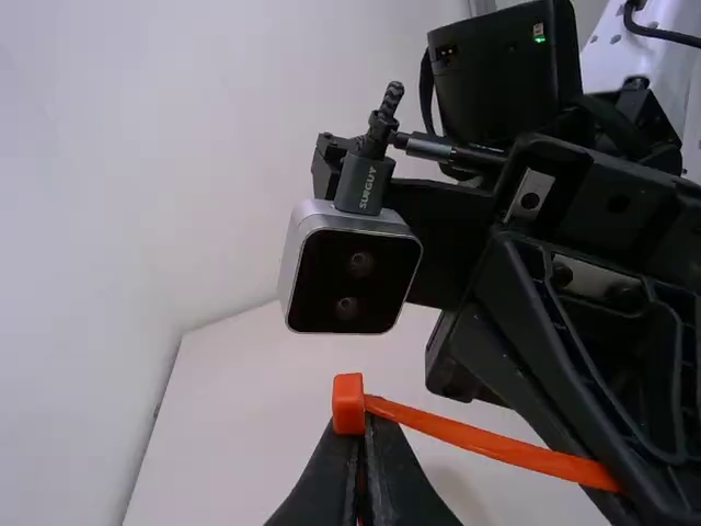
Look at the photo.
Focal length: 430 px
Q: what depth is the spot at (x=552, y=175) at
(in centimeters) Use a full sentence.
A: The estimated depth of the spot at (x=552, y=175) from the camera is 14.0 centimeters.
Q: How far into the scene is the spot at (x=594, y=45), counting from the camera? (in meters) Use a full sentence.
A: The camera is separated from the spot at (x=594, y=45) by 0.270 meters.
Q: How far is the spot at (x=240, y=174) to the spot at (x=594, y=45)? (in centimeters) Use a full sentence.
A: The spot at (x=594, y=45) lies at a distance from the spot at (x=240, y=174) of about 69.8 centimeters.
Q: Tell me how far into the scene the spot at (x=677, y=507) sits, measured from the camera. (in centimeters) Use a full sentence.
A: The estimated depth of the spot at (x=677, y=507) from the camera is 7.9 centimeters.
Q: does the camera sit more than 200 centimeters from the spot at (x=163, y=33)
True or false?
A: false
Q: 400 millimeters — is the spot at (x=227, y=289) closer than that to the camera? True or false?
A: false
